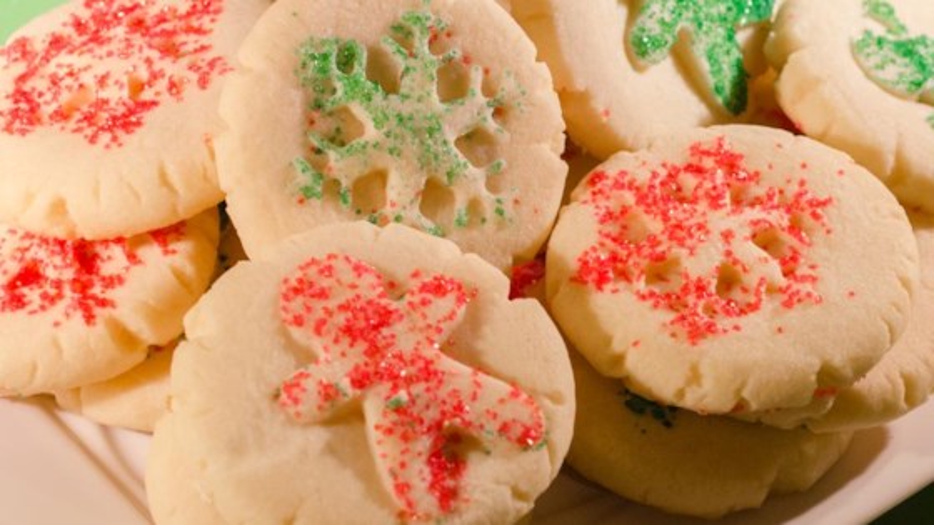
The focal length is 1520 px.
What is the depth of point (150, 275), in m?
0.28
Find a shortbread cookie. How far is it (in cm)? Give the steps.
Pixel: (733, 269)
Endpoints: (549, 269), (916, 269)
Apparent size = 916 − 549 = 367 px
True size ≈ 6.4 cm
Depth = focal length × true size / apparent size = 1520 × 6.4 / 367 = 26.5 cm
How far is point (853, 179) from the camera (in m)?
0.28
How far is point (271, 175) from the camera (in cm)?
26.4
